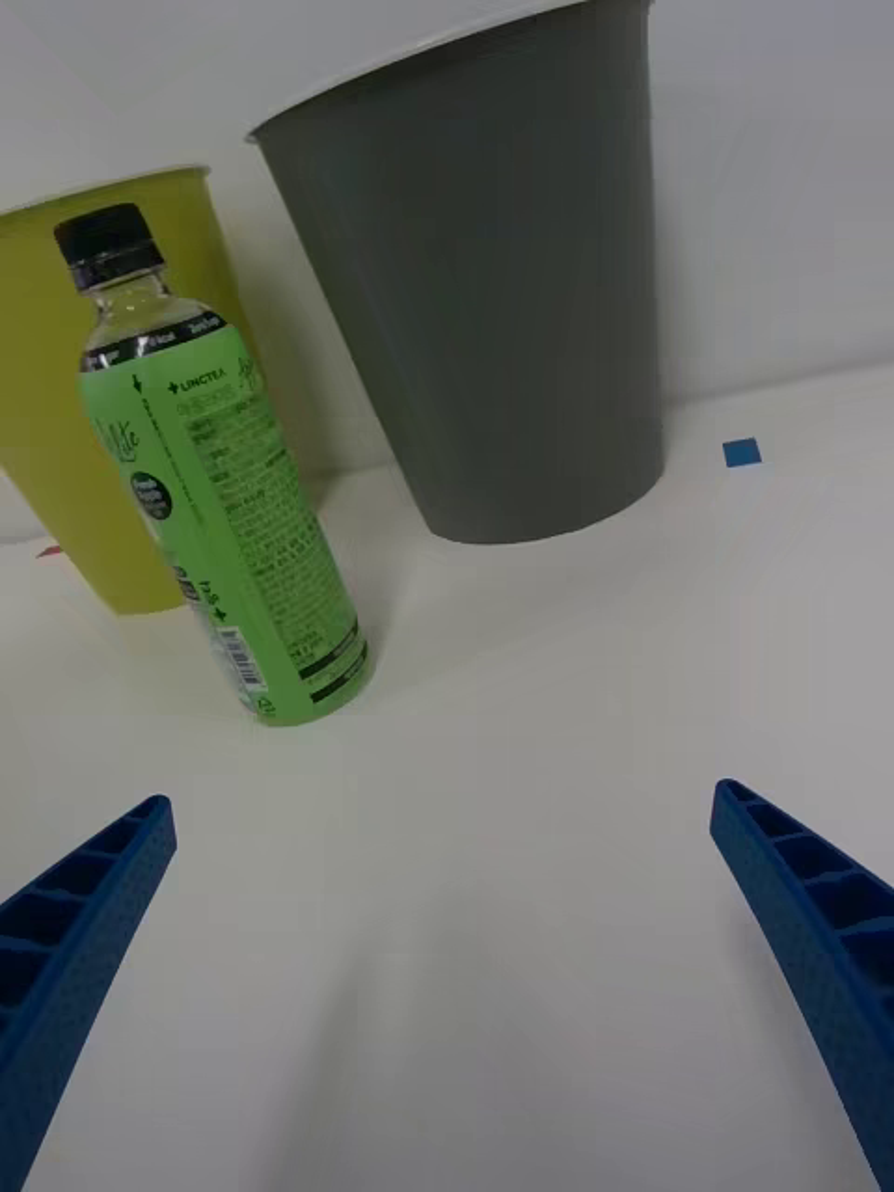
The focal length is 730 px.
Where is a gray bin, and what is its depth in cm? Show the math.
Pixel: (503, 298)
Endpoints: (434, 35), (640, 498)
Size in pixels = √((640 − 434)² + (498 − 35)²) = 507 px
Physical size ≈ 23.8 cm
Distance = focal length × physical size ÷ size in pixels = 730 × 23.8 ÷ 507 = 34.3 cm
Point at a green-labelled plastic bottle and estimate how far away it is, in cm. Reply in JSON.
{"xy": [222, 485], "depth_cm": 26.5}
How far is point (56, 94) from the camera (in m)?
0.482
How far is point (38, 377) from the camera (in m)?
0.381
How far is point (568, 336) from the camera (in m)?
0.352
